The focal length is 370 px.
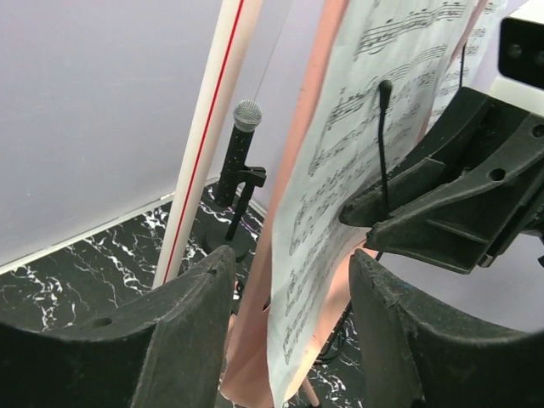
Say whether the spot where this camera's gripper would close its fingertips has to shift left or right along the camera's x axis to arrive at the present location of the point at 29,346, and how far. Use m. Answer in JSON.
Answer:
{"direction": "left", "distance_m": 0.033}

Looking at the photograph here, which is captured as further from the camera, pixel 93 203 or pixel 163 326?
pixel 93 203

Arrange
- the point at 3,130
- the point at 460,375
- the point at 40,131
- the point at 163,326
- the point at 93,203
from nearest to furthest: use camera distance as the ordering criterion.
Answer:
the point at 460,375 → the point at 163,326 → the point at 3,130 → the point at 40,131 → the point at 93,203

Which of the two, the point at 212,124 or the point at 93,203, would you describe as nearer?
the point at 212,124

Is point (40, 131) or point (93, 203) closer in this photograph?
point (40, 131)

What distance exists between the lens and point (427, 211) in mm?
193

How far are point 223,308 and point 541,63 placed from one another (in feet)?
0.747

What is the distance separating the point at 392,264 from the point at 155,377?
87.2 centimetres

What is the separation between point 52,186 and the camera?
2.167ft

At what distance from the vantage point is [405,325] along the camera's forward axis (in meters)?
0.070

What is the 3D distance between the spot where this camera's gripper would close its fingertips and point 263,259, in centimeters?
1.3

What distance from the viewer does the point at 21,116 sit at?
54.8 centimetres

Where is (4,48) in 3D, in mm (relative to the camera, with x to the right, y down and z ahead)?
(-335, -195, 482)

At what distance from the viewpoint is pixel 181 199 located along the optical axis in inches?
13.91

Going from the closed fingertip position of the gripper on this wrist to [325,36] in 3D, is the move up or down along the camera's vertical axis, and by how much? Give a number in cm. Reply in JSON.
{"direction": "up", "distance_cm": 6.3}

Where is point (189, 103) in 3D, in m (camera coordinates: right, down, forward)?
(-0.175, -0.214, 0.797)

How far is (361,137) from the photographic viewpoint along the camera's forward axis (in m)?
0.175

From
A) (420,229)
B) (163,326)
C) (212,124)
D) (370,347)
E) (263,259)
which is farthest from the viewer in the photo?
(212,124)

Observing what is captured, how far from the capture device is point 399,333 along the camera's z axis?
7.1 cm

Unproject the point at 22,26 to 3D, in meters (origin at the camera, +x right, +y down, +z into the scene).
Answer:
(-0.313, -0.223, 0.481)

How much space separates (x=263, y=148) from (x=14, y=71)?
1.924ft

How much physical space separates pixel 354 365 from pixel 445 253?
0.625 meters

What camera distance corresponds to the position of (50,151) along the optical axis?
616mm

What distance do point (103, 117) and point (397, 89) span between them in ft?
1.943

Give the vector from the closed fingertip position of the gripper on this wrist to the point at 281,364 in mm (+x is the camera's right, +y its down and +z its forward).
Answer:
(-2, 66, 46)

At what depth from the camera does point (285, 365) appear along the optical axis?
0.199 metres

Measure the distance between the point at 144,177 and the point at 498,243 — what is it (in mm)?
746
